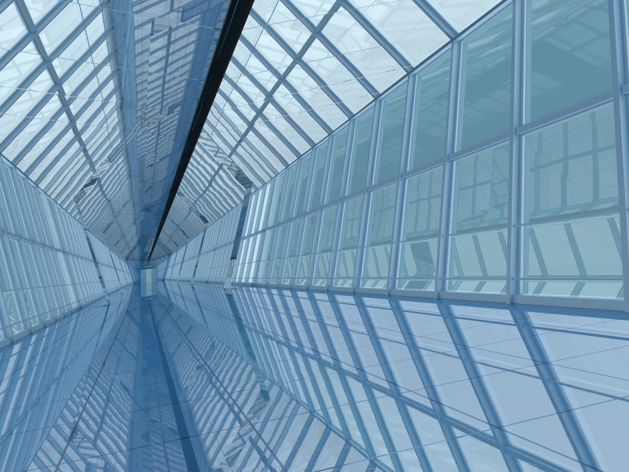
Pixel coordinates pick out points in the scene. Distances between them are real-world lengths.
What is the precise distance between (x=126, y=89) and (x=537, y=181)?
40.1 meters

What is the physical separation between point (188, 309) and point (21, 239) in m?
4.83

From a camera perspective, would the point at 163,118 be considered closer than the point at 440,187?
Yes

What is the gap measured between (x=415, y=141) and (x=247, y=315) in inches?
1135

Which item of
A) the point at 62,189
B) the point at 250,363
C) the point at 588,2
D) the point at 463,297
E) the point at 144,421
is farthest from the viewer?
the point at 588,2

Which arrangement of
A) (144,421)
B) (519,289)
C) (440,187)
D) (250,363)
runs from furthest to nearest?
(440,187)
(519,289)
(250,363)
(144,421)

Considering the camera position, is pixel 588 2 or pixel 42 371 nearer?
pixel 42 371

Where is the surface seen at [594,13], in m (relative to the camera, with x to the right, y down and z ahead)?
(25.91, -19.85, 48.62)

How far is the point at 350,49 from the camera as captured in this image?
8783mm

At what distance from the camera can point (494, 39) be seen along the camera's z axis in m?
45.6

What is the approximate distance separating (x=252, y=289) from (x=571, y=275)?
30078mm

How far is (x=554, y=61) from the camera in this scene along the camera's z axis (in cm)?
4707

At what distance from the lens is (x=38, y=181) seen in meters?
20.0

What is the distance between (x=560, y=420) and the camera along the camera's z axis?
3043 millimetres

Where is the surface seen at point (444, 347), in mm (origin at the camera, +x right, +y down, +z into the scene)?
(1105, 896, 5325)

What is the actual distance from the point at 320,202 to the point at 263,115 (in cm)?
618

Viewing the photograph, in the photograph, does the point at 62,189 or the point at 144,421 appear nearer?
the point at 144,421

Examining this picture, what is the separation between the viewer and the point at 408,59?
10.8 meters

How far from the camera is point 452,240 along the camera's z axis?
36.9 meters

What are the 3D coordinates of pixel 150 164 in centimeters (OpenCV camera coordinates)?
(-442, -188, 1531)

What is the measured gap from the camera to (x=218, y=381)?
16.9 feet

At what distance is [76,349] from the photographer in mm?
8958

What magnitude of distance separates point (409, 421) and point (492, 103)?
143 ft
